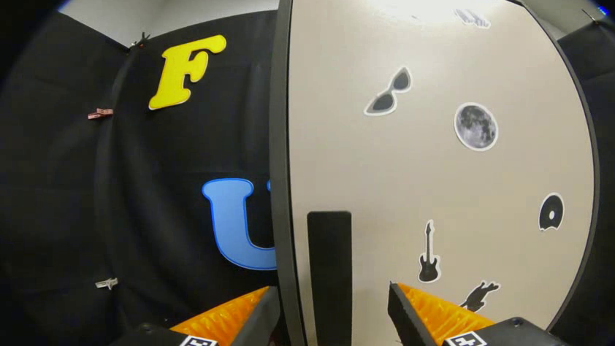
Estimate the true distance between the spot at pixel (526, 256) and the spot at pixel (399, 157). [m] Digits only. 0.183
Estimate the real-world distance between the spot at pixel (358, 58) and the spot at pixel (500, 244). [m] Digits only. 0.230
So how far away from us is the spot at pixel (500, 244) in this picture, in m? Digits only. 0.155
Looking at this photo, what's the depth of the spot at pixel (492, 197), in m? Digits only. 0.159
